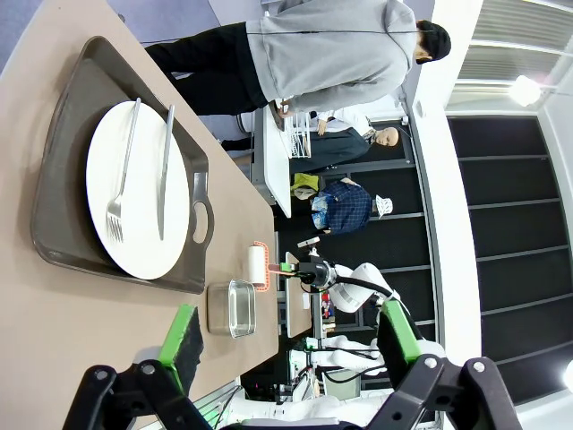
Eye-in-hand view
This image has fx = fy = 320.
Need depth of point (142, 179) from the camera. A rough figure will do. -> 17 inches
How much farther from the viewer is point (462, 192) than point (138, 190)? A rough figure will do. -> 127 inches
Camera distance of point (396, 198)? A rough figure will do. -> 165 inches
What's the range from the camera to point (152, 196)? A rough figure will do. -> 18 inches
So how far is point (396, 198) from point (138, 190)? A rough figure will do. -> 163 inches
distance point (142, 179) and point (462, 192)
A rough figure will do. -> 159 inches
